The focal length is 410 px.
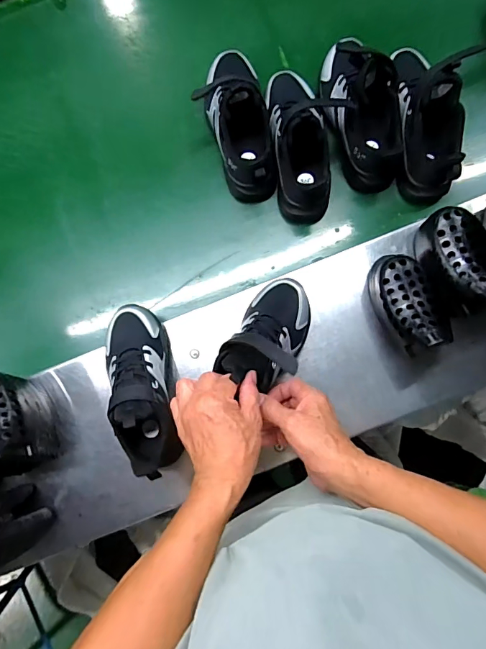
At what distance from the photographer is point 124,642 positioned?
0.295 metres

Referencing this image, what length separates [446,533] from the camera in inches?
13.24

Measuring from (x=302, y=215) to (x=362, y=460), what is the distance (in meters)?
0.343

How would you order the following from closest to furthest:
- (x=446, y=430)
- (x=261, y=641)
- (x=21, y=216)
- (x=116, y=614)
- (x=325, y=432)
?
(x=261, y=641)
(x=116, y=614)
(x=325, y=432)
(x=21, y=216)
(x=446, y=430)

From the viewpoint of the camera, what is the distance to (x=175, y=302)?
592 mm

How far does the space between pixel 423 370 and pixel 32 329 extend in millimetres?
563

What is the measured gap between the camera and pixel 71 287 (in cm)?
62.2

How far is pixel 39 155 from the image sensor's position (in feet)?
2.030

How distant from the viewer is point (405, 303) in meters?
0.486

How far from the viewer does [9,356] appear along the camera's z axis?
2.057ft

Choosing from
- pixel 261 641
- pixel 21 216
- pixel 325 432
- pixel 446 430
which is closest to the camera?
pixel 261 641

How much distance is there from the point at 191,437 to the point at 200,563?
0.113 m

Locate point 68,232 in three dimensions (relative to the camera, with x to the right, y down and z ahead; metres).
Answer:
(-0.258, -0.137, 0.611)

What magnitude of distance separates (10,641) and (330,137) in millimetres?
1581

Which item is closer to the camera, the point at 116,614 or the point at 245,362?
the point at 116,614

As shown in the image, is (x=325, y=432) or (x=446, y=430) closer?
(x=325, y=432)

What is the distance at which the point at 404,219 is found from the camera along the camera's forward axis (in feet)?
1.921

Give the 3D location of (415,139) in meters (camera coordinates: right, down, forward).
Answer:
(0.220, -0.236, 0.526)

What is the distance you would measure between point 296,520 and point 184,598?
107mm

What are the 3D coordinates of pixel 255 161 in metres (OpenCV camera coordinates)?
(0.016, -0.208, 0.527)

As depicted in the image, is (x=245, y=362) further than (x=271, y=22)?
No

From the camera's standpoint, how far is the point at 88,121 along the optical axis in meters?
0.617

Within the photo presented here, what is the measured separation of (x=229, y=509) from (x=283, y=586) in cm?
10.1
